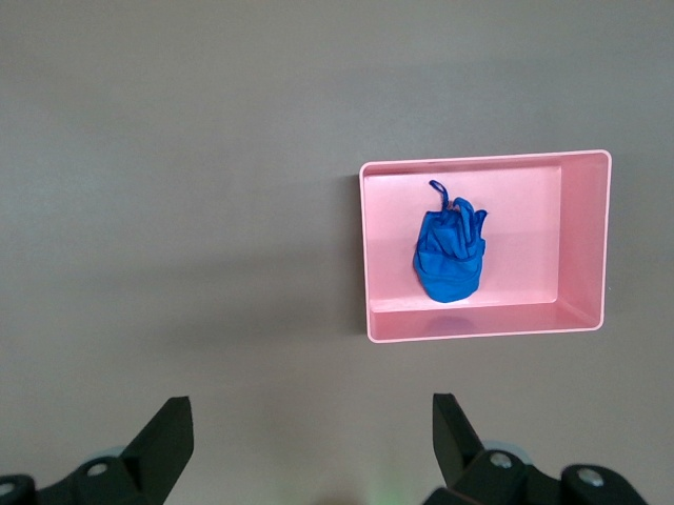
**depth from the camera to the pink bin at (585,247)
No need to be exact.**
57 centimeters

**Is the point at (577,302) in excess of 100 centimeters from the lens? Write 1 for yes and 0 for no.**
0

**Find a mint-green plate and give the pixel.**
I can't tell, because I don't see any mint-green plate.

